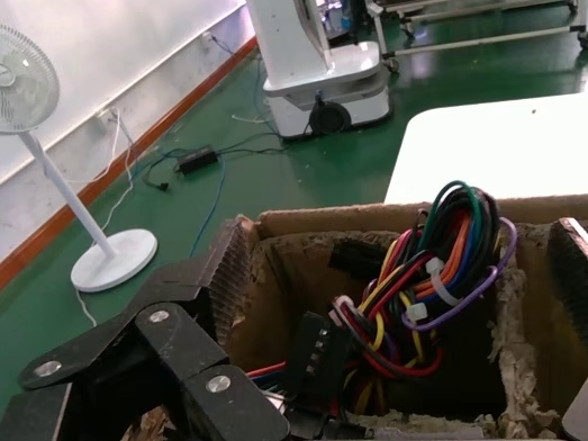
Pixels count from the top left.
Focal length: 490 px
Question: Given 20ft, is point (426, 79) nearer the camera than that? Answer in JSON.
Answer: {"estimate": true}

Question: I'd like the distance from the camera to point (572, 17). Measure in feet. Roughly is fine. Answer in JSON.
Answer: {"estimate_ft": 9}

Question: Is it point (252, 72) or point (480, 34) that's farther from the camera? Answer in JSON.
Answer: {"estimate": "point (252, 72)"}

